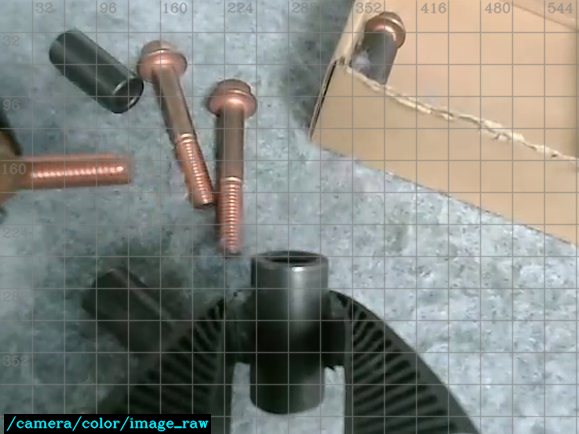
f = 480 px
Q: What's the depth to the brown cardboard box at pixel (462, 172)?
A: roughly 19.0cm
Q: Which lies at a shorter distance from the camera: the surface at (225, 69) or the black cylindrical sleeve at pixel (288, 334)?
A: the black cylindrical sleeve at pixel (288, 334)
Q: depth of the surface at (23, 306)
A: roughly 15.9cm
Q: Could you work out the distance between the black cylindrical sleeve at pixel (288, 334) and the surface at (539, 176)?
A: roughly 12.1cm
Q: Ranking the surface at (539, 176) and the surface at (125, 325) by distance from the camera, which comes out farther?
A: the surface at (539, 176)
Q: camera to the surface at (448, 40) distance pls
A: roughly 25.4cm
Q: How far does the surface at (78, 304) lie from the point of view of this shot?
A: roughly 16.2cm
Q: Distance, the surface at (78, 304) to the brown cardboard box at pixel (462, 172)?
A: roughly 14.8cm
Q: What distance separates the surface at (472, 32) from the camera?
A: roughly 26.1cm
